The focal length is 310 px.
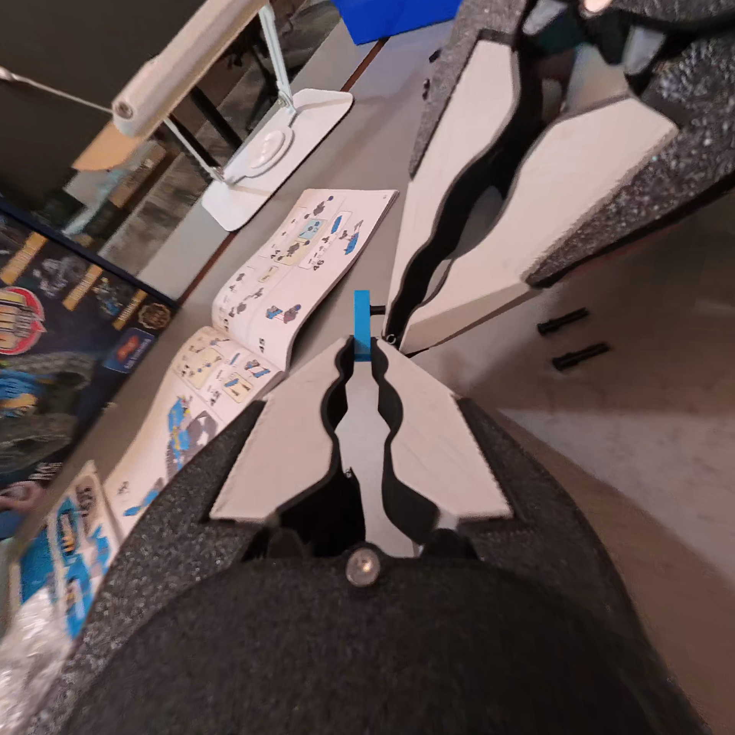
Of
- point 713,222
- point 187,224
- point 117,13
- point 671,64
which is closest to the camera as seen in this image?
point 671,64

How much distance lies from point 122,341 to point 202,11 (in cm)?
30.4

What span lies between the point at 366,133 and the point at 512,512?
38.8 cm

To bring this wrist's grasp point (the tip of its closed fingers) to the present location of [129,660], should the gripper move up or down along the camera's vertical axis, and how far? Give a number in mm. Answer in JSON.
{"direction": "down", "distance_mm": 54}

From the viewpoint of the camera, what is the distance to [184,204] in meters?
2.50

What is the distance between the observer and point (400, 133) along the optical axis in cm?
30.2

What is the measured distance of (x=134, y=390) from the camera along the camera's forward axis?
0.34 m

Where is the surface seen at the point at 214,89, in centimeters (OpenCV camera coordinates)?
(-136.5, -248.5, 275.2)

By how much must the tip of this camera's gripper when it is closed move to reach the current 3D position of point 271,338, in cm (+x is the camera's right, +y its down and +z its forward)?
(-7.8, -0.9, 9.8)

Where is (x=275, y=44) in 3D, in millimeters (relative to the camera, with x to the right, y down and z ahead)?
(-99, -348, 332)

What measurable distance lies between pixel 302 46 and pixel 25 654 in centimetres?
345.5

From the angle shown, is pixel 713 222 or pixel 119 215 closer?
pixel 713 222

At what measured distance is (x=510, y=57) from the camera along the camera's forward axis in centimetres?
8.5

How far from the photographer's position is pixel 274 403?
3.66 inches

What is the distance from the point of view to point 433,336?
4.78 inches

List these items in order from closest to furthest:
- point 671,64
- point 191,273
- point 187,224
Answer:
point 671,64, point 191,273, point 187,224

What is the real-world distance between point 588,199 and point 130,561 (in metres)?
0.12

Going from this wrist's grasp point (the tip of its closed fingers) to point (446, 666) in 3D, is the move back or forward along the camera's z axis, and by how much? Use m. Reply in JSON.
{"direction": "back", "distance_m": 0.111}

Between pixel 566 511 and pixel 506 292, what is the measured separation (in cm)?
6.1

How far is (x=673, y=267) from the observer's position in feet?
0.49

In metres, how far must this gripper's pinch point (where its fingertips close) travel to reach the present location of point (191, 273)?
0.34

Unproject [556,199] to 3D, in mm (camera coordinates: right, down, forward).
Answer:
(49, -44, 81)

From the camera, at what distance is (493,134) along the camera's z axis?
9.1cm

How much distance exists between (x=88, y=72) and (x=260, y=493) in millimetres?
375

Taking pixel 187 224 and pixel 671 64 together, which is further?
pixel 187 224

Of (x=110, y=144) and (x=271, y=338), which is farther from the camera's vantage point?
(x=110, y=144)

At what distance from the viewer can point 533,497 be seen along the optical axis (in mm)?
67
